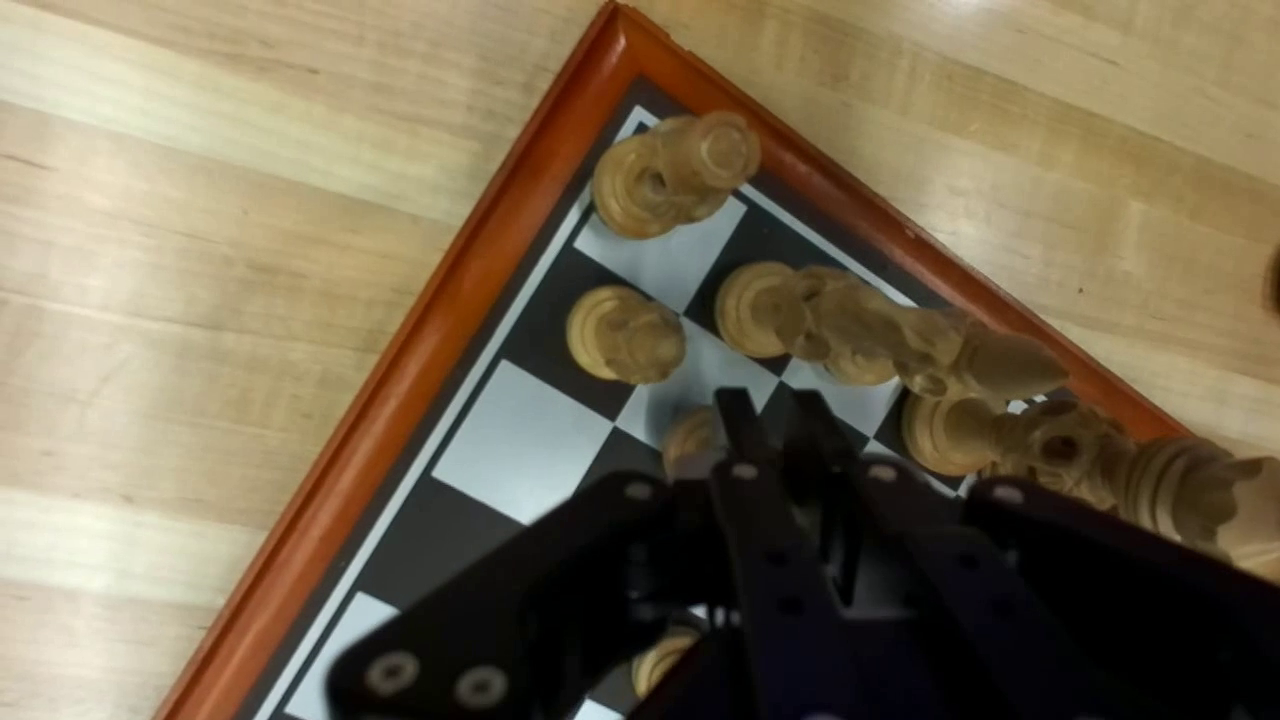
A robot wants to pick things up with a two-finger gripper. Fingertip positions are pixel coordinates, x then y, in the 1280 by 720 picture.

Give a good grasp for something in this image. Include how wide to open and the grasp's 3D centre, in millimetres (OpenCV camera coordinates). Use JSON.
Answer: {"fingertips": [[557, 123], [788, 219]], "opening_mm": 61, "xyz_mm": [8, -45, 176]}

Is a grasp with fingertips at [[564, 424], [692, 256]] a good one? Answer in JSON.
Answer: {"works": false, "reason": "blocked"}

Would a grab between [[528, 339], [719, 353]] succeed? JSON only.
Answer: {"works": true}

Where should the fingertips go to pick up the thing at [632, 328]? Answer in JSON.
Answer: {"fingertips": [[606, 418], [648, 263]]}

